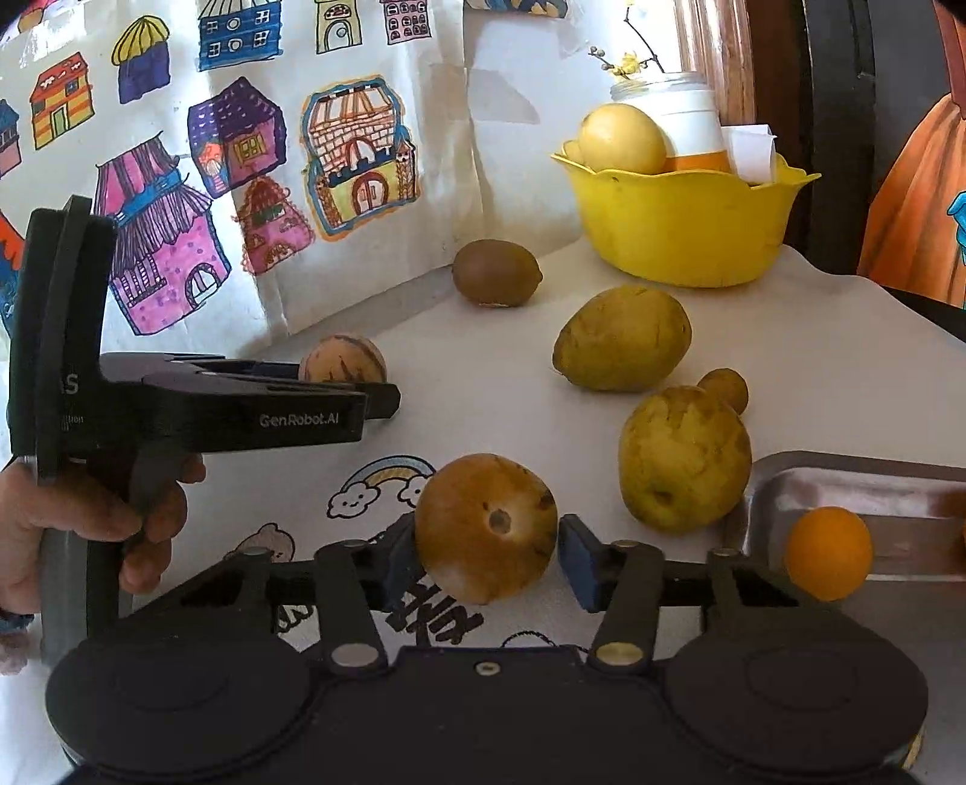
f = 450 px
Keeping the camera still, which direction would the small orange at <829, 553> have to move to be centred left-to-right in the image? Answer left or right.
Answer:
left
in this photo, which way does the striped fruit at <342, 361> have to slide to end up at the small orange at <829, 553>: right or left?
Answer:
right
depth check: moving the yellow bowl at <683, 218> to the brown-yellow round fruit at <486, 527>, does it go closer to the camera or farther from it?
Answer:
closer
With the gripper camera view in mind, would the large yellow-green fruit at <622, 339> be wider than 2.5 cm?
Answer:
Yes.
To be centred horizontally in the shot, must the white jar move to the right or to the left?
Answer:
left
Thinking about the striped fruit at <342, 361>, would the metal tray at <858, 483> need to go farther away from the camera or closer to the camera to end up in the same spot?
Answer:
farther
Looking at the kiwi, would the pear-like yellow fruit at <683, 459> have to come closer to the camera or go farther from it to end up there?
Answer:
farther
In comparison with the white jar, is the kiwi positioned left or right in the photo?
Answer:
left
